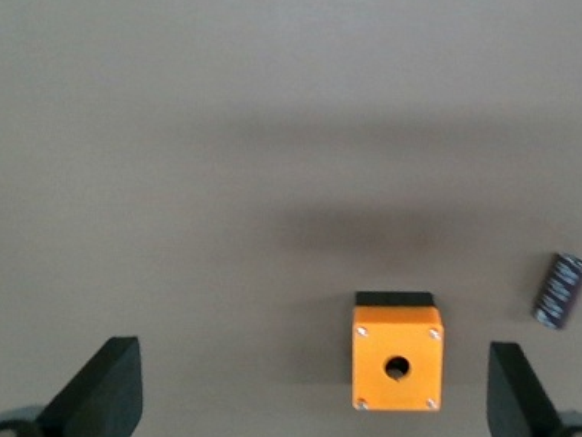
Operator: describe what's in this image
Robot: Two dark gripper fingers at the bottom edge, with an orange block with a black top edge and a round hole between them, and a small dark cylinder with light markings at the right edge, all against a plain greyish surface.
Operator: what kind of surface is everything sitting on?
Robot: A plain, smooth grey-beige surface with some soft shadows on it.
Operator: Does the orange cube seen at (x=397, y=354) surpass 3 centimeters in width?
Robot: Yes.
